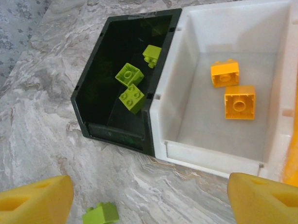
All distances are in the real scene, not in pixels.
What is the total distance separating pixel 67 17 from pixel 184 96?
43.6cm

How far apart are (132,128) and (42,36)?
433mm

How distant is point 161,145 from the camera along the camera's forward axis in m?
0.209

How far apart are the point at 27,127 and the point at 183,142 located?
1.098ft

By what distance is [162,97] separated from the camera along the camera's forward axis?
0.195 m

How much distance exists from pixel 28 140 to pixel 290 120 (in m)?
0.423

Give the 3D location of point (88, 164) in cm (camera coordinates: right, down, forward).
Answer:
(-9.4, 8.2, 29.6)

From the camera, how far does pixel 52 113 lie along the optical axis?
378mm

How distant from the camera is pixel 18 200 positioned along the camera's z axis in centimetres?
7.1

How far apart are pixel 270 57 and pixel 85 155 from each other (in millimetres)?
300

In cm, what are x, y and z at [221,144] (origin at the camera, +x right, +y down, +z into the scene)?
(8.7, 3.9, 22.8)

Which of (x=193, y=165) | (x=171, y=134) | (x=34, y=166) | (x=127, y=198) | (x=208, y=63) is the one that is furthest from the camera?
(x=34, y=166)

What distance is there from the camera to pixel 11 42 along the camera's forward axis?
1.822 feet

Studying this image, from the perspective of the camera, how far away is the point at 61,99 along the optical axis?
1.258 feet

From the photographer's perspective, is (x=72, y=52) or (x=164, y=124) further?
(x=72, y=52)

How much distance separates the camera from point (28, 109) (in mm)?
416

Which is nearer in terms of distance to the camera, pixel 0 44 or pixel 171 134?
pixel 171 134

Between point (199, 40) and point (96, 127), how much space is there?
18.5cm

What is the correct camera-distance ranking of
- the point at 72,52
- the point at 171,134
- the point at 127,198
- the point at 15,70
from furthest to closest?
the point at 15,70, the point at 72,52, the point at 127,198, the point at 171,134

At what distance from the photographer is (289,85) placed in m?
0.151

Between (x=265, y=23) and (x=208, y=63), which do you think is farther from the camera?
(x=208, y=63)

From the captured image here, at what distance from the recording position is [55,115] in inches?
14.61

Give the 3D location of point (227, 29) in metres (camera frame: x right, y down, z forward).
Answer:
(0.095, -0.100, 0.230)
